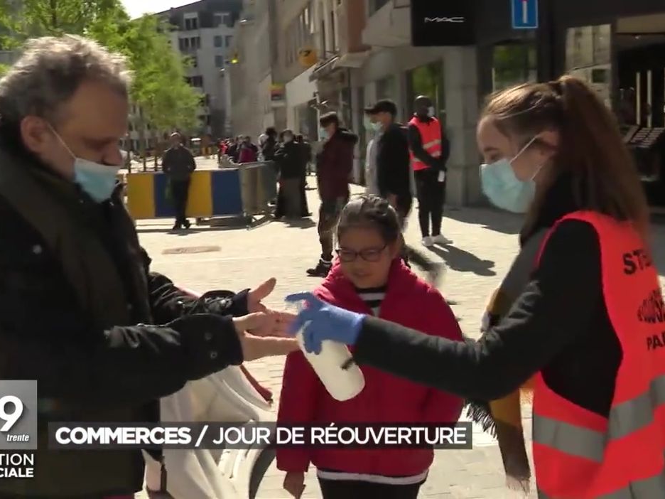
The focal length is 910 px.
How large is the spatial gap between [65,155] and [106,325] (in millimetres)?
395

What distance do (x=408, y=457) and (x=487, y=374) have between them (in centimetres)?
101

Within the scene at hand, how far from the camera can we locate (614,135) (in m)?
2.03

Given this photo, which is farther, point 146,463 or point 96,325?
point 146,463

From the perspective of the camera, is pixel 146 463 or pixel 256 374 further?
pixel 256 374

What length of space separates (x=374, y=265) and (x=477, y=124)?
0.70 meters

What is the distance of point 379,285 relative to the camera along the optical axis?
113 inches

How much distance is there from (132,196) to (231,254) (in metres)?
5.52

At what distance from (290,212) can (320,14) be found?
19265mm

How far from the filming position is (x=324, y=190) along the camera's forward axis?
1133 cm

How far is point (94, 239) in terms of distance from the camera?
207 centimetres

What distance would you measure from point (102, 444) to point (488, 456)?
2962mm

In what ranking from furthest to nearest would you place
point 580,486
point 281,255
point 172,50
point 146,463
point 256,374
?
point 172,50
point 281,255
point 256,374
point 146,463
point 580,486

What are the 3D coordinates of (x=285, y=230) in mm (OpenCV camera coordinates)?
(-827, -330, 15899)

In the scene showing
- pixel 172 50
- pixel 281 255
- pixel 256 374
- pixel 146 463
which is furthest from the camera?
pixel 172 50

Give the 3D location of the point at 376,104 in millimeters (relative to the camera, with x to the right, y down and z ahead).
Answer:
(527, -1714, 10743)

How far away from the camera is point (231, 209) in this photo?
1760cm

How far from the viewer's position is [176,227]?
17207 mm

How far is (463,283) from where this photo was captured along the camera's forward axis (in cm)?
934

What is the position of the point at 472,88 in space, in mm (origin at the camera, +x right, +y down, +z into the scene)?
(2655, -3045, 17115)

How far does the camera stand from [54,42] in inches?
82.8

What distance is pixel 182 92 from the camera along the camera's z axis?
62.1m
